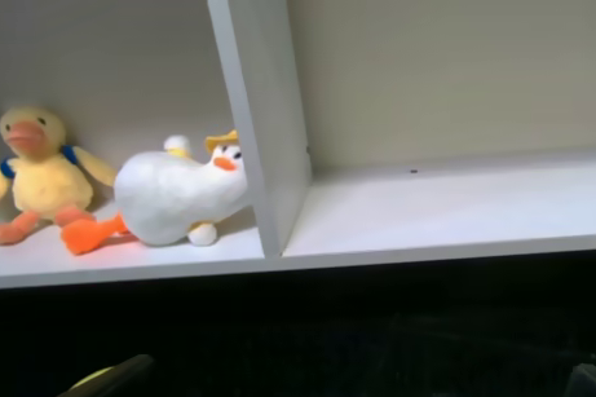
depth from camera for the white divider at <252, 30>
Give it in meters. Leave out the unit. -> 0.290
depth from camera for the yellow plush duck at <43, 173>
Give it in meters. Leave out the unit. -> 0.394
depth from camera for the white plush duck at <180, 194>
Give it in meters. Leave out the unit. -> 0.323
Should the TCP slide left or right to align with the white plush duck at <180, 194>? -> left
Looking at the image, how far left or right of the fingertips is the white divider at <252, 30>? Give it in meters. -> 0.081 left
For the yellow plush duck at <43, 173>, what's the left/right correction for the gripper? Give it in meters. -> 0.306 left
